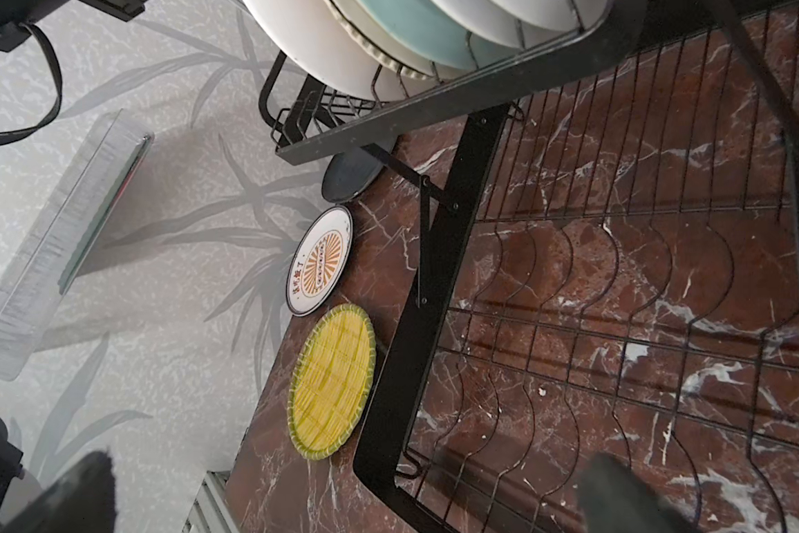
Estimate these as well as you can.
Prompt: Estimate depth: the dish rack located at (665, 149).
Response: 38.0 centimeters

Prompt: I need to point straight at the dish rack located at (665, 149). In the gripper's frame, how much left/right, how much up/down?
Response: 26.0 centimeters to the right, then 4.3 centimeters down

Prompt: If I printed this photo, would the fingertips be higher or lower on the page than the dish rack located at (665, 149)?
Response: lower

